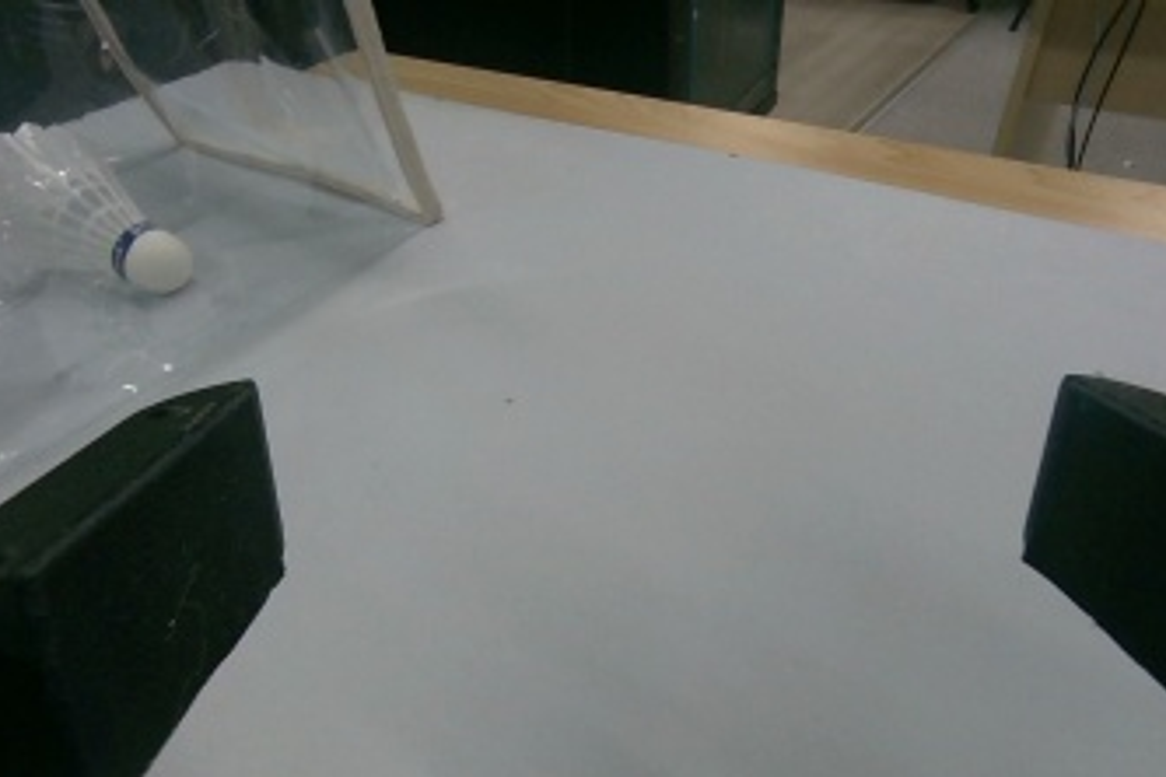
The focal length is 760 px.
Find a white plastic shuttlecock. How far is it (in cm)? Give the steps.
Position in the image: (43, 190)
Endpoints: (43, 256), (116, 181)
Apparent size = sqrt((116 - 43)^2 + (256 - 181)^2) = 105 px
Real size: about 5.0 cm
Depth = focal length * real size / apparent size = 760 * 5.0 / 105 = 36.2 cm
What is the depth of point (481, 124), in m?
0.434
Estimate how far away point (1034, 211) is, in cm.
36.2
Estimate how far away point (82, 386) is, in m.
0.277
